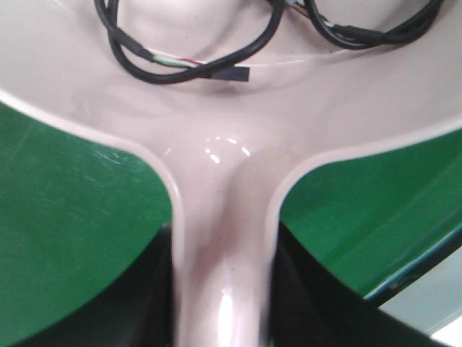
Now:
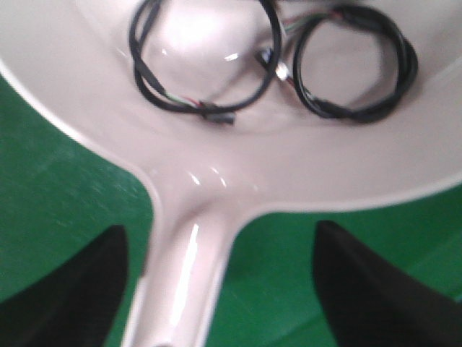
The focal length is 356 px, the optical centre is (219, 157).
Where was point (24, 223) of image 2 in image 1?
[15, 206]
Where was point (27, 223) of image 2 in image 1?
[18, 206]
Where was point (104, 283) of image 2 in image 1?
on the gripper
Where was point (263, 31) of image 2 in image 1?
out of view
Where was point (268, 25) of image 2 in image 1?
out of view
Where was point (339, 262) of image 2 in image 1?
on the gripper
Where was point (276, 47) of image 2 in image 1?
out of view
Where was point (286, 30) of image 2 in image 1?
out of view
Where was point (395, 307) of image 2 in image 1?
on the gripper
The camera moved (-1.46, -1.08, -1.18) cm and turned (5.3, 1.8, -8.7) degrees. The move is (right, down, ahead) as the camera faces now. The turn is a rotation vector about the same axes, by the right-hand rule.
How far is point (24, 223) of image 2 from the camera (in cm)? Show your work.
In image 1: (15, 206)
Lens distortion: small
Corrected for the turn = (15, 206) rotated by (-5.3, -1.8, 8.7) degrees = (-11, 208)
Disparity in x = -11 - 24 = -35 px
Pixels from centre = -11 - 219 = -230 px
Depth = (focal length × move right - pixels from centre × move ahead) / disparity = (356 × (-1.46) - (-230) × (-1.18)) / (-35) = (-519.76 - 271.4) / (-35) = -791.16 / (-35) = 22.6 cm
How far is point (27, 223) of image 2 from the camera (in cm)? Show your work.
In image 1: (18, 206)
Lens distortion: small
Corrected for the turn = (18, 206) rotated by (-5.3, -1.8, 8.7) degrees = (-8, 208)
Disparity in x = -8 - 27 = -35 px
Pixels from centre = -8 - 219 = -227 px
Depth = (focal length × move right - pixels from centre × move ahead) / disparity = (356 × (-1.46) - (-227) × (-1.18)) / (-35) = (-519.76 - 267.86) / (-35) = -787.62 / (-35) = 22.5 cm
